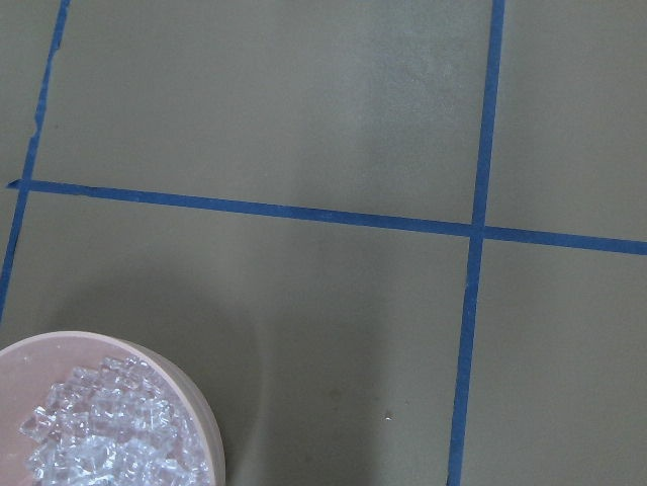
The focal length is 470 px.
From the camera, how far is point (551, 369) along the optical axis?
35.3cm

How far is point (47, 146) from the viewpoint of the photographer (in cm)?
43.4

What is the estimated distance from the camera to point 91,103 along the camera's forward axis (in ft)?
1.422

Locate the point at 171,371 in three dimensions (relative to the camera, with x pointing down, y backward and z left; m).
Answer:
(0.087, -0.315, 0.103)

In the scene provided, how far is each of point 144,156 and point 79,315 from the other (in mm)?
150

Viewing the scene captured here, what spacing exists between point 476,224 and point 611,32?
0.637ft

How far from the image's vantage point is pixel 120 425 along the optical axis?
35.1 cm

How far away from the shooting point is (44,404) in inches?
14.28

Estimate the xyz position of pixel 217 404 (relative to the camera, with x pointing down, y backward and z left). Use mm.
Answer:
(133, -380, 87)

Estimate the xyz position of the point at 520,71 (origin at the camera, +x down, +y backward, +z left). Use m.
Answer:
(-0.141, -0.387, -0.162)

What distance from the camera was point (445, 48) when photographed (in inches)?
15.66

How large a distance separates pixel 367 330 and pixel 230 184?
170mm

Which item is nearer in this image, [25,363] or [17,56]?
[25,363]

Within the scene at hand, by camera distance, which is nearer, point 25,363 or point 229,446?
point 25,363

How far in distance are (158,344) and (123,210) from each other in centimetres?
12.3

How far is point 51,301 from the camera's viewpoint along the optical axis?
1.352ft

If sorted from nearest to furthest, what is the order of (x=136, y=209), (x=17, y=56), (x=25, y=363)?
1. (x=25, y=363)
2. (x=136, y=209)
3. (x=17, y=56)

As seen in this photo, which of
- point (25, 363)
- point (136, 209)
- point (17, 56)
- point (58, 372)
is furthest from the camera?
point (17, 56)

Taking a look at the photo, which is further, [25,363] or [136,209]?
[136,209]

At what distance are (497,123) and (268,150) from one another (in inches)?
7.60

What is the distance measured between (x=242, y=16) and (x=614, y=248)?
0.371m

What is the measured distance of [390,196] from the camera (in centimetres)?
38.6

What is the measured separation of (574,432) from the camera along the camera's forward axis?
1.131 feet
